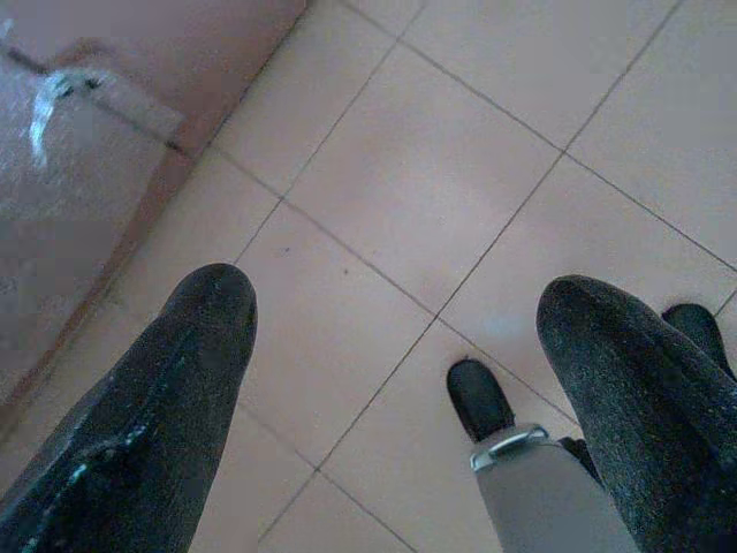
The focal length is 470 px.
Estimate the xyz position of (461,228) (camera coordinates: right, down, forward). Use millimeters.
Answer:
(128, -66, 670)

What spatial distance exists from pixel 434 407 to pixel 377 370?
9.9cm

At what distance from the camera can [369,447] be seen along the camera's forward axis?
69.3cm

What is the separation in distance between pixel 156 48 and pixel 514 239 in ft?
1.65

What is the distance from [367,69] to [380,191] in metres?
0.18

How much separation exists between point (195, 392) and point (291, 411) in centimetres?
67.8

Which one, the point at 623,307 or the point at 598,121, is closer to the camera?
the point at 623,307

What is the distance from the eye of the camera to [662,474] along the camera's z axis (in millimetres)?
64

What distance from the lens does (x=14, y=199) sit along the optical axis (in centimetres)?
47.8

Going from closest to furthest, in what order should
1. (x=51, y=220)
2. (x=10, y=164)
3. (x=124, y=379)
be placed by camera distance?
(x=124, y=379)
(x=10, y=164)
(x=51, y=220)

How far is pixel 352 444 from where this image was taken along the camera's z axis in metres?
0.70

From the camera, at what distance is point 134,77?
49.7 cm

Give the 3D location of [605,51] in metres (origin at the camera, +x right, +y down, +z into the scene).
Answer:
(0.322, -0.309, 0.638)

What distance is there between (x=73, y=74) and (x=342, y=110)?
1.183 feet

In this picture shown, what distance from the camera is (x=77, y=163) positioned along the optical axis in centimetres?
50.8

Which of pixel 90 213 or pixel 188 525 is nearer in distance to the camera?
pixel 188 525

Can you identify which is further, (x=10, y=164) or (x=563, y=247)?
(x=563, y=247)

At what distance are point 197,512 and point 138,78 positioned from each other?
54.6 centimetres

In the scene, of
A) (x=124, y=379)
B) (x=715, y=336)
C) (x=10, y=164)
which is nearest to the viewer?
(x=124, y=379)

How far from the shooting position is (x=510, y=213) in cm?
65.9

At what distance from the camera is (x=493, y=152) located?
66.4 centimetres

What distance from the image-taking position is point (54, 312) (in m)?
0.68

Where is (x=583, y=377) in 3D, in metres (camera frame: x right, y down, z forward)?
(0.039, 0.019, 0.085)
